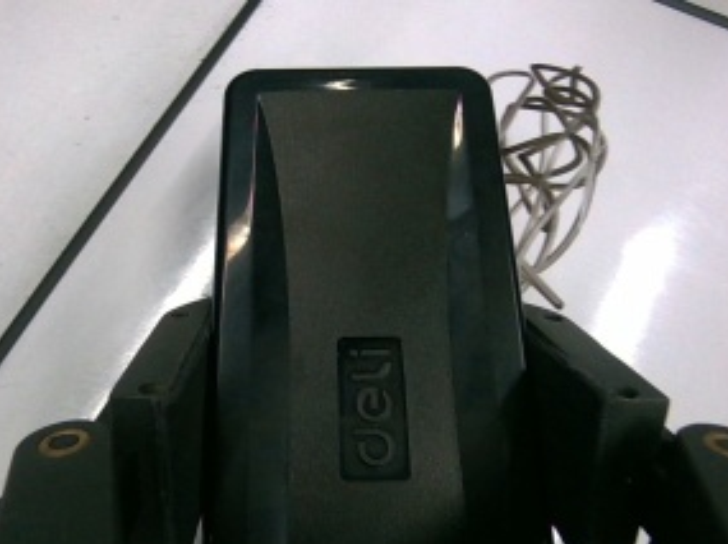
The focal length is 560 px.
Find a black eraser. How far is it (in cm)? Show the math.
Location: (364, 346)
Opposite edges: (218, 339), (519, 339)
Size in pixels = 519 - 218 = 301 px
Physical size ≈ 4.4 cm
Depth = focal length × physical size / size in pixels = 560 × 4.4 / 301 = 8.2 cm
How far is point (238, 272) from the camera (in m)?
0.08
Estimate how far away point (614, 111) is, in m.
0.14
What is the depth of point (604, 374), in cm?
6.7
